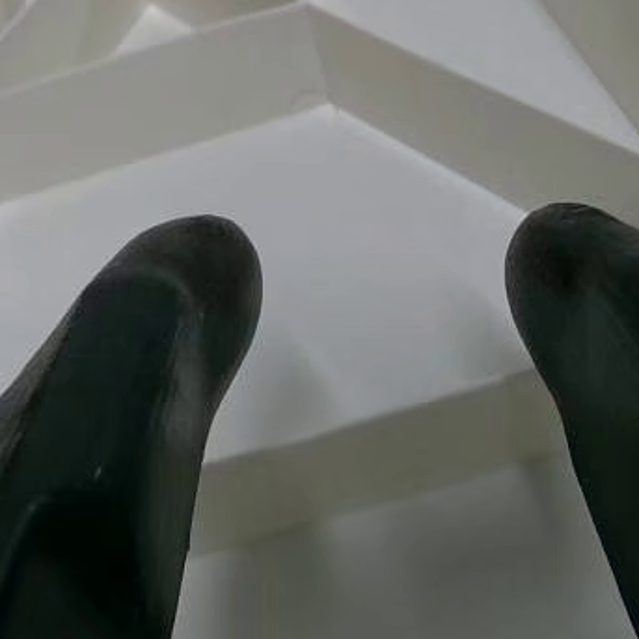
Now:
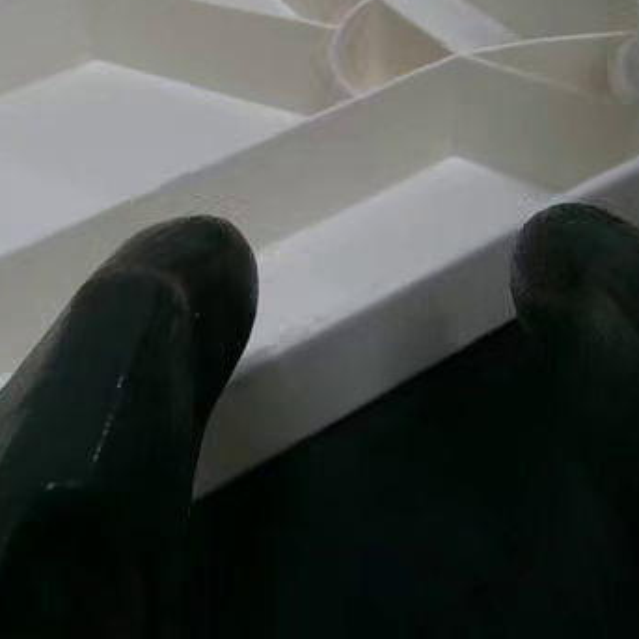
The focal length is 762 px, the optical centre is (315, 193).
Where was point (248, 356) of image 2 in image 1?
moved
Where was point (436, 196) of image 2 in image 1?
out of view
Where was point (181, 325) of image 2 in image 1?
on the gripper
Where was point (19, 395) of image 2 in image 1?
on the gripper
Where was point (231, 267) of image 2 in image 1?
on the gripper
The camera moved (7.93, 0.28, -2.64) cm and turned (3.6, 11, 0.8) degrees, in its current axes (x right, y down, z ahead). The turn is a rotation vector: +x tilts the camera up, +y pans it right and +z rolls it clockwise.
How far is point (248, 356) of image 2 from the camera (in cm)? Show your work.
Same point in image 1: it moved, so can't triangulate
Estimated depth ≈ 8.1 cm
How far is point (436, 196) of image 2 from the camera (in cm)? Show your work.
Same point in image 1: out of view, so can't triangulate
Estimated depth ≈ 12.5 cm
